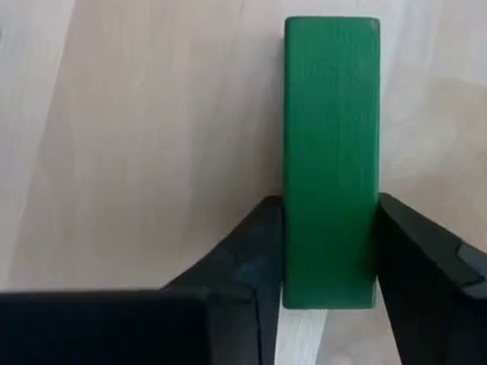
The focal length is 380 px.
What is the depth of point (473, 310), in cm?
5.5
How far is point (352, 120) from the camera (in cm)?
9.2
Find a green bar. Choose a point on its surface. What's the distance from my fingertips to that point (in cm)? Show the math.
Where the fingertips would meet: pixel (323, 217), depth ~ 10.9 cm
Green bar: pixel (331, 145), depth ~ 9.3 cm
Forward = object depth - fingertip depth = 9.3 - 10.9 = -1.6 cm
Right of the fingertips ~ 0.0 cm
Down from the fingertips ~ -2.0 cm
Distance = sqrt(forward**2 + right**2 + down**2) = sqrt((-1.6)**2 + 0.0**2 + (-2.0)**2) = 2.6 cm
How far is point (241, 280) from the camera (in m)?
0.06
